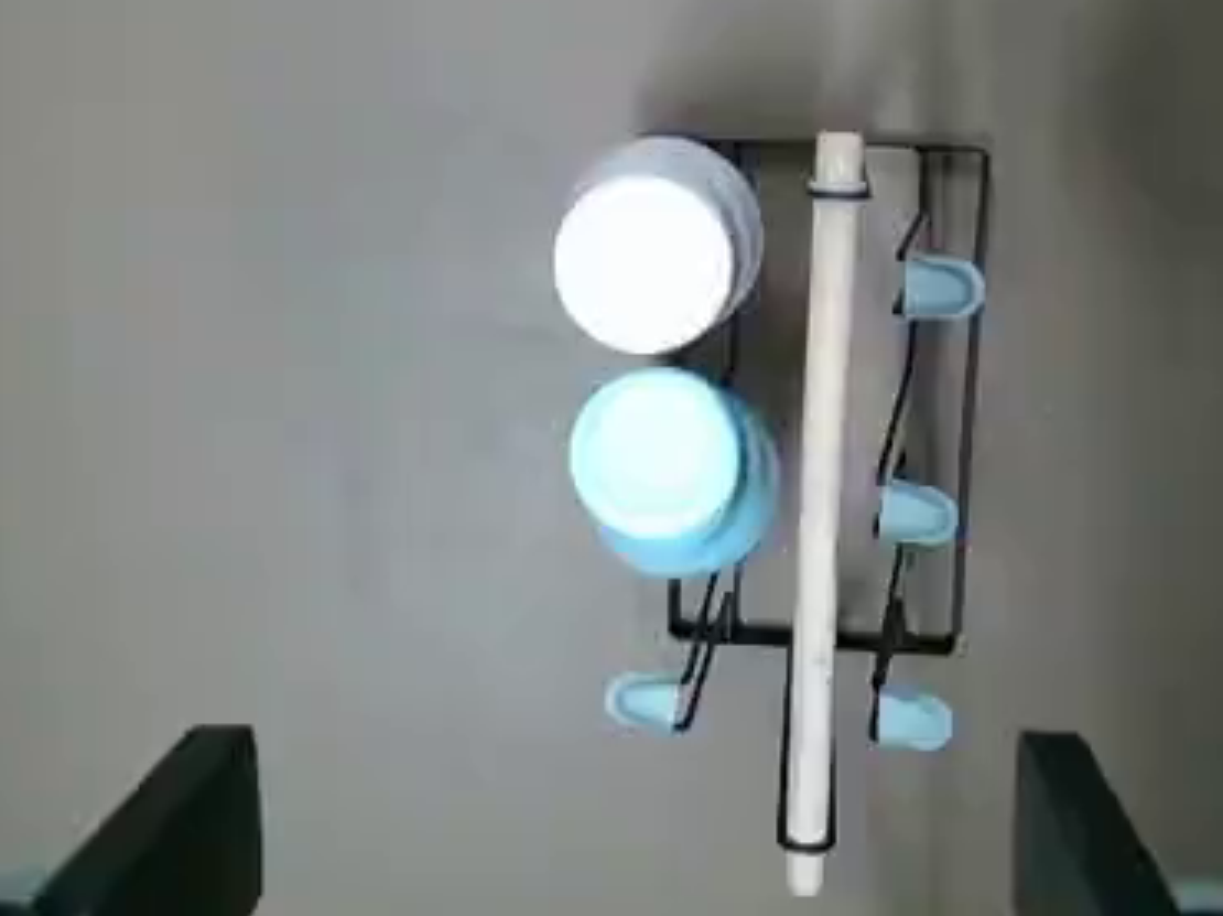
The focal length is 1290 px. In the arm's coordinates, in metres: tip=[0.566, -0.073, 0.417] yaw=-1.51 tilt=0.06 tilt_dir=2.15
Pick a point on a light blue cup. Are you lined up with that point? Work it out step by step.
Light blue cup: pixel (675, 464)
Going straight down, the gripper lands at: (757, 301)
Offset right in the image ≈ -0.022 m
Offset up in the image ≈ -0.033 m
Image right, in the arm's axes = (cos(yaw), sin(yaw)) = (cos(-1.51), sin(-1.51)) = (0.061, -0.998)
Image up, in the arm's axes = (-sin(yaw), cos(yaw)) = (0.998, 0.061)
Move = offset right · image right + offset up · image up = -0.022 · (0.061, -0.998) + (-0.033) · (0.998, 0.061) = (-0.034, 0.020) m
New position = tip + move = (0.566, -0.073) + (-0.034, 0.020) = (0.532, -0.053) m
Distance to move = √((-0.034)² + 0.020²) = 0.039 m
Lined up (within 0.02 m)? 0.039 ≥ 0.02, so no
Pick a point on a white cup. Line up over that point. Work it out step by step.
White cup: pixel (659, 246)
Going straight down, the gripper lands at: (757, 301)
Offset right in the image ≈ -0.026 m
Offset up in the image ≈ 0.039 m
Image right, in the arm's axes = (cos(yaw), sin(yaw)) = (cos(-1.51), sin(-1.51)) = (0.061, -0.998)
Image up, in the arm's axes = (-sin(yaw), cos(yaw)) = (0.998, 0.061)
Move = offset right · image right + offset up · image up = -0.026 · (0.061, -0.998) + 0.039 · (0.998, 0.061) = (0.037, 0.028) m
New position = tip + move = (0.566, -0.073) + (0.037, 0.028) = (0.603, -0.045) m
Distance to move = √(0.037² + 0.028²) = 0.046 m
Lined up already (within 0.02 m)? 0.046 ≥ 0.02, so no
